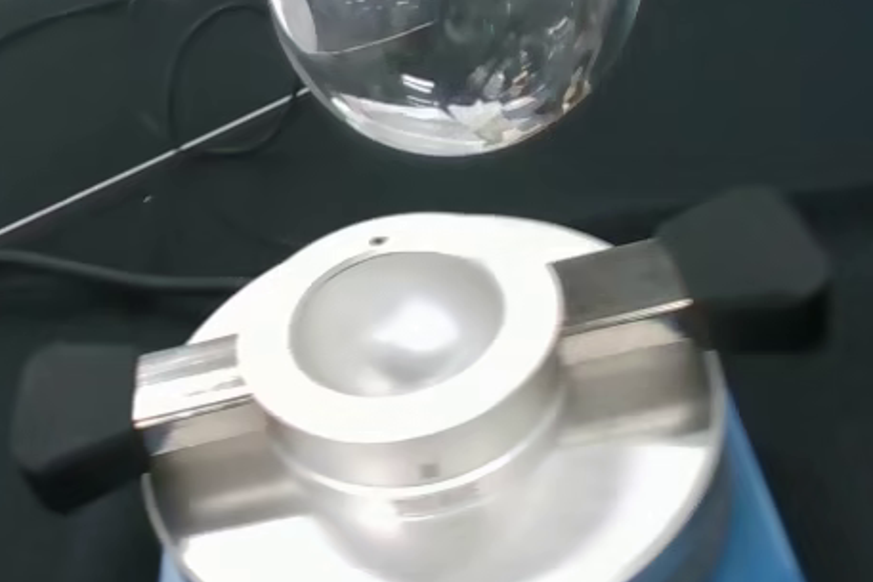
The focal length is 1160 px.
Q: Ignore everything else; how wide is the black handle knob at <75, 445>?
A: roughly 2.8cm
